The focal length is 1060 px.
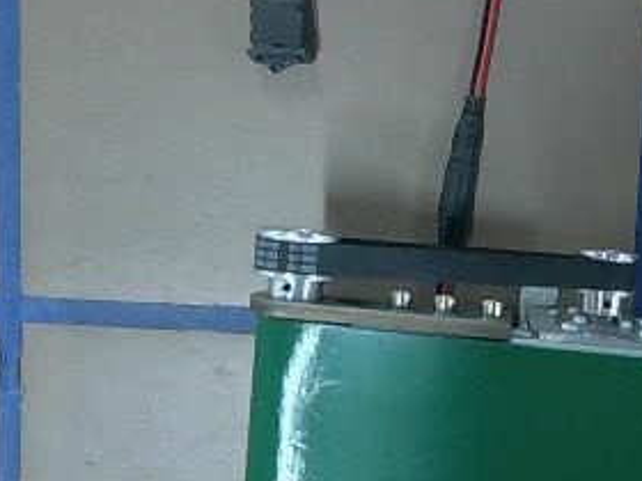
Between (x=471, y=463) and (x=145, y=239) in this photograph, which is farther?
(x=145, y=239)

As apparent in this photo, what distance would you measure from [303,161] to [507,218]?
78 mm

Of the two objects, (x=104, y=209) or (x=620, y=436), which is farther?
(x=104, y=209)

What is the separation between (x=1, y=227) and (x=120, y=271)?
0.047 meters

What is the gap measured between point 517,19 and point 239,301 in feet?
0.480

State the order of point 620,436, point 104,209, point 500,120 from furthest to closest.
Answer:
point 104,209 > point 500,120 > point 620,436

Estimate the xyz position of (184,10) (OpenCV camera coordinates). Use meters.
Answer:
(-0.049, -0.084, 0.401)

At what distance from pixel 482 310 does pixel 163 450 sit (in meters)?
0.149

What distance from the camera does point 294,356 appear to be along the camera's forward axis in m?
0.331

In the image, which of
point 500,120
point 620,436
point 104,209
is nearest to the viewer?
point 620,436

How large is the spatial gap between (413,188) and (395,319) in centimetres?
8.1

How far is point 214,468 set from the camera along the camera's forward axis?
411 millimetres

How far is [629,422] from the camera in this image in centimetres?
31.6

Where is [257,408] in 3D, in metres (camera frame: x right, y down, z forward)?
(-0.019, 0.053, 0.337)

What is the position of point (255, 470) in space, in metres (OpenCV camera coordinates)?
(-0.020, 0.073, 0.338)

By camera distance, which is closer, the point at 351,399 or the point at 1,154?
the point at 351,399

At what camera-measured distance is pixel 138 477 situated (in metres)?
0.416

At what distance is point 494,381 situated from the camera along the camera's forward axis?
322mm

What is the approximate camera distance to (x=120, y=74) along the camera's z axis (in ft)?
1.334

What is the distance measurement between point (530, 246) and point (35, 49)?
19.6 centimetres

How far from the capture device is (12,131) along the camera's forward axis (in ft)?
1.359

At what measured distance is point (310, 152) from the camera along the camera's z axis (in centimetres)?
39.8

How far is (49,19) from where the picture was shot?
40.9 centimetres
